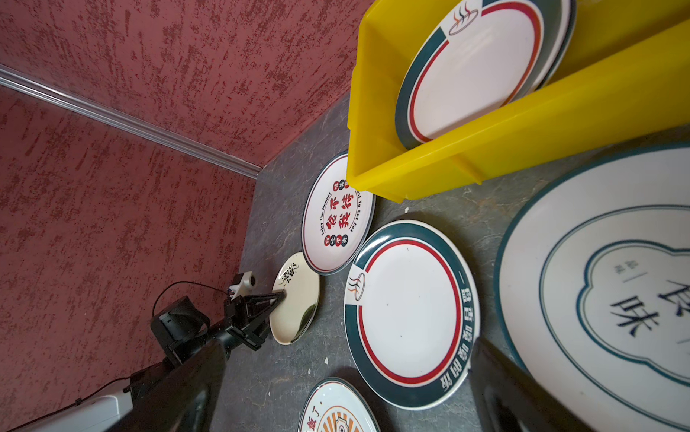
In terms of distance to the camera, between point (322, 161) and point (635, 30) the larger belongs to point (322, 161).
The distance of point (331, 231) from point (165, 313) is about 32cm.
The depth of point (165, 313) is 44cm.
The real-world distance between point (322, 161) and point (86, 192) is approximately 64cm.
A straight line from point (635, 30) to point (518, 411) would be 28cm long.
